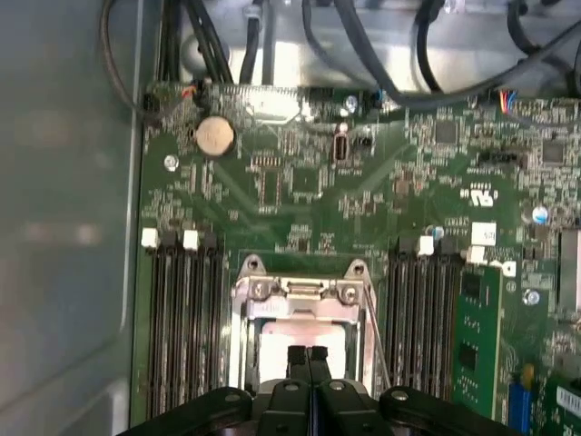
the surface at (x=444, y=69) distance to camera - 20.6 centimetres.
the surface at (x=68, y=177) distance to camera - 13.5 centimetres.
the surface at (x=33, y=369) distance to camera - 12.1 centimetres.
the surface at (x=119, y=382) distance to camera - 18.4 centimetres.
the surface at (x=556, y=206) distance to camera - 19.1 centimetres.
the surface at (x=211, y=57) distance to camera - 20.3 centimetres.
